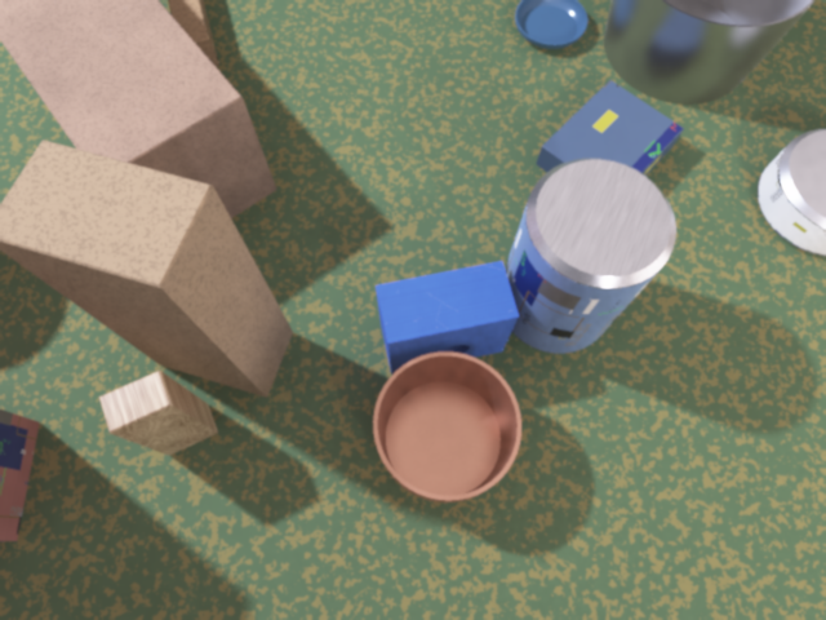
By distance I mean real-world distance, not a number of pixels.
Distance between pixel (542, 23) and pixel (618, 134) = 133 millimetres
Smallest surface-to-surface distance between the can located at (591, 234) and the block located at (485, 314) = 5 millimetres
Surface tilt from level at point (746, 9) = 83°
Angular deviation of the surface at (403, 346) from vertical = 1°
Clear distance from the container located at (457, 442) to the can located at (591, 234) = 40 millimetres
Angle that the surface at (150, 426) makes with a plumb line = 0°
